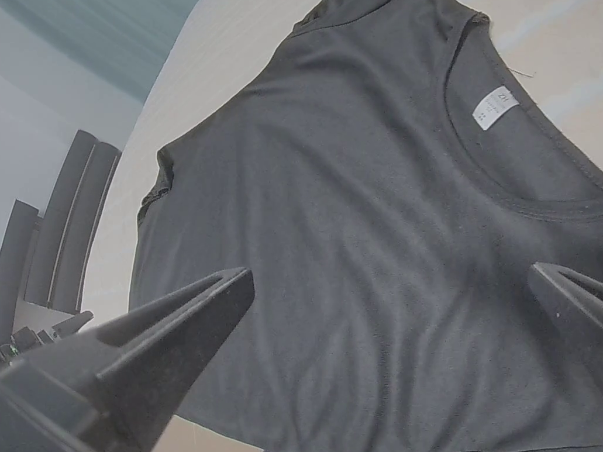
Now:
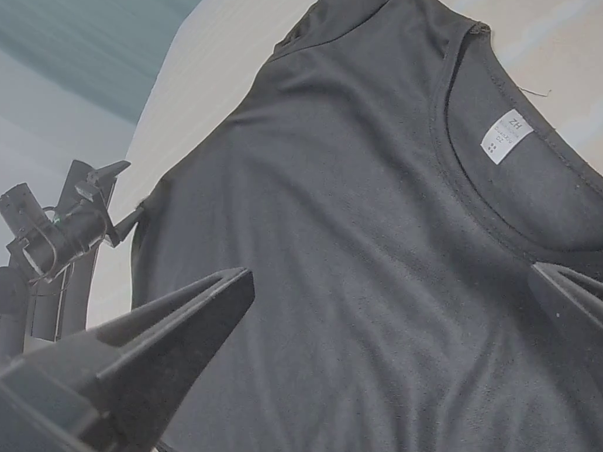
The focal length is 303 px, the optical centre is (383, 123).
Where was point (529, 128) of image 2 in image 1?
[514, 101]
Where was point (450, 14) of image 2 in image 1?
[456, 4]
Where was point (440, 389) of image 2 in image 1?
[422, 322]
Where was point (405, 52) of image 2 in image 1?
[414, 35]
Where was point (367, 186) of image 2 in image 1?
[371, 146]
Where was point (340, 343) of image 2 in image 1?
[336, 282]
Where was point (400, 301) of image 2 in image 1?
[393, 243]
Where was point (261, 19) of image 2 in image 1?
[280, 1]
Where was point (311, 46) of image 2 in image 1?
[328, 26]
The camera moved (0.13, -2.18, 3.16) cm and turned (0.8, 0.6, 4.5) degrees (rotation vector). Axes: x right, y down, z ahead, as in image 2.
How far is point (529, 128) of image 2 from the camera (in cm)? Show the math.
In image 1: (514, 101)
Lens distortion: too large to triangulate
Estimated depth: about 17.0 cm
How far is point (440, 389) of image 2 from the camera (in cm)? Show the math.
In image 1: (422, 322)
Lens distortion: too large to triangulate
Estimated depth: about 12.6 cm
